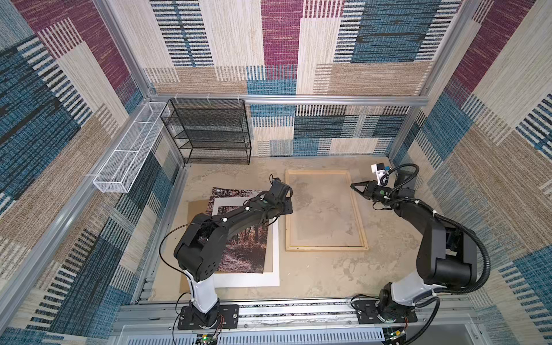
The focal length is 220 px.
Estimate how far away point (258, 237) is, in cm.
93.3
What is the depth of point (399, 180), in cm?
75.0
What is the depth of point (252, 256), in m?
0.882
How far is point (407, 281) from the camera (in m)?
0.589
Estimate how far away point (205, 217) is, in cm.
51.9
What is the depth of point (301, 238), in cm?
93.6
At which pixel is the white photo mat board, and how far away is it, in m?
(270, 277), 0.834 m
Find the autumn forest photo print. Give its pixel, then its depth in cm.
(249, 256), 88.4 cm
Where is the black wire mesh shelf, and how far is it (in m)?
(206, 131), 1.127 m
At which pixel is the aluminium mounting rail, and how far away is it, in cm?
(268, 324), 73.9 cm
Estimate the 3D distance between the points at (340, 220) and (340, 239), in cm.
9.7
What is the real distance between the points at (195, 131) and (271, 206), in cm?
68.0
